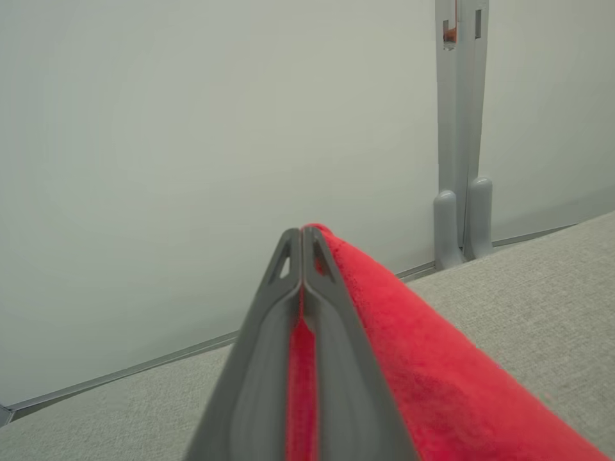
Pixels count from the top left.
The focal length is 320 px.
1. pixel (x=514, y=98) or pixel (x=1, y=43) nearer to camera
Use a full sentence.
Out of pixel (x=514, y=98) and pixel (x=1, y=43), closest to the camera is pixel (x=1, y=43).
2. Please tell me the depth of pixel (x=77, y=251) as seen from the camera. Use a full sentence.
In this image, the depth of pixel (x=77, y=251) is roughly 44.6 cm.
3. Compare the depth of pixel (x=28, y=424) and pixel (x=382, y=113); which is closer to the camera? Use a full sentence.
Comparing pixel (x=28, y=424) with pixel (x=382, y=113), the nearer to the camera is pixel (x=28, y=424).
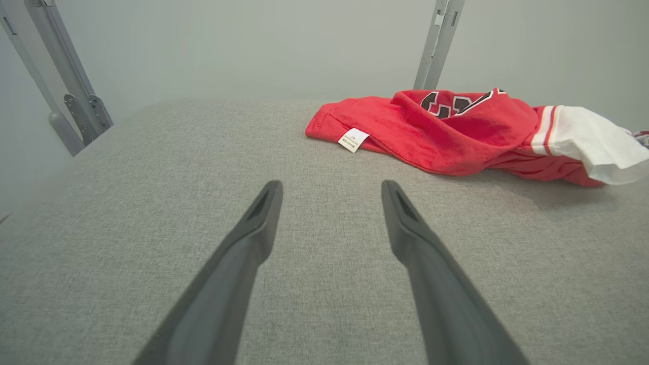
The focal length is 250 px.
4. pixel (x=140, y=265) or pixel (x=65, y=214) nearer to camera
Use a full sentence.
Out of pixel (x=140, y=265) and pixel (x=65, y=214), closest to the camera is pixel (x=140, y=265).
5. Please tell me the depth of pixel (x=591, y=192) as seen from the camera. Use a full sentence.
In this image, the depth of pixel (x=591, y=192) is roughly 27.4 cm.
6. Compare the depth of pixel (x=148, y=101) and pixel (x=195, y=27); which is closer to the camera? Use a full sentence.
Comparing pixel (x=148, y=101) with pixel (x=195, y=27), the nearer to the camera is pixel (x=195, y=27).
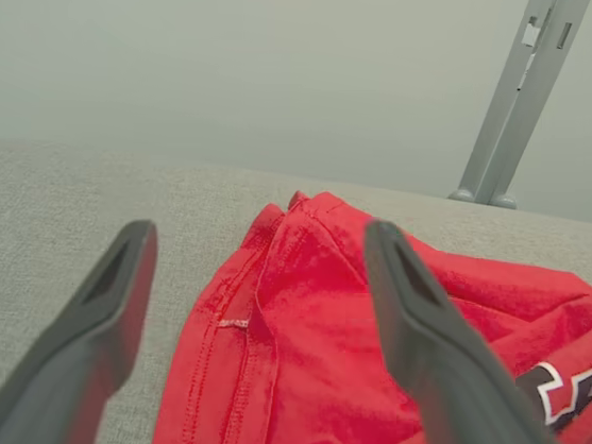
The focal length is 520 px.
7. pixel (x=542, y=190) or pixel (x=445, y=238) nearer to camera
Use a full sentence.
Out of pixel (x=542, y=190) and pixel (x=445, y=238), closest to the camera is pixel (x=445, y=238).
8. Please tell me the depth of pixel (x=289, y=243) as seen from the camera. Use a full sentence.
In this image, the depth of pixel (x=289, y=243) is roughly 29.0 cm.
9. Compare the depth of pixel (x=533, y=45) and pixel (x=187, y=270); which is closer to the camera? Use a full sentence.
Comparing pixel (x=533, y=45) with pixel (x=187, y=270), the nearer to the camera is pixel (x=187, y=270).
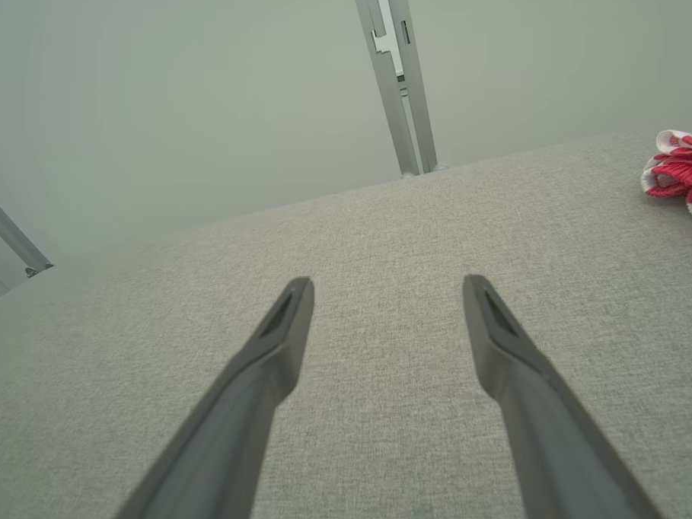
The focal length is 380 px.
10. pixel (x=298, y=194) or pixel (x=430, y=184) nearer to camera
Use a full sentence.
Out of pixel (x=298, y=194) and pixel (x=430, y=184), closest to the camera is pixel (x=430, y=184).
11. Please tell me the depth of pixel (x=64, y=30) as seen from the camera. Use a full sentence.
In this image, the depth of pixel (x=64, y=30) is roughly 68.9 cm.
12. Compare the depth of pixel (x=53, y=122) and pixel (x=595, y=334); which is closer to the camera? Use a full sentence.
Comparing pixel (x=53, y=122) with pixel (x=595, y=334), the nearer to the camera is pixel (x=595, y=334).
